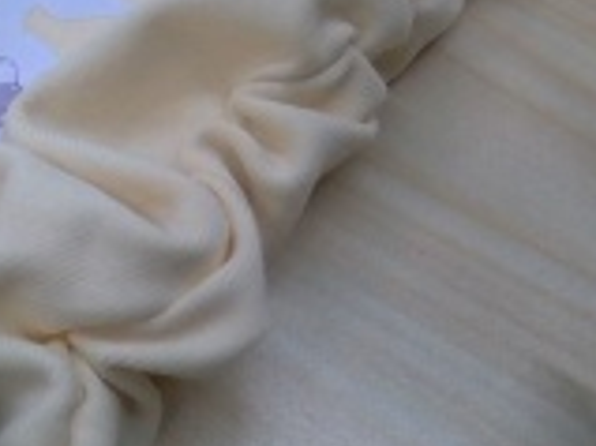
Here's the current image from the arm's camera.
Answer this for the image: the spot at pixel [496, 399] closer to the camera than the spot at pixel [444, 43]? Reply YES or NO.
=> YES
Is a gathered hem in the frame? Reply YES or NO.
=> YES
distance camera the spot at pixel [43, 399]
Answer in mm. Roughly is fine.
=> 80
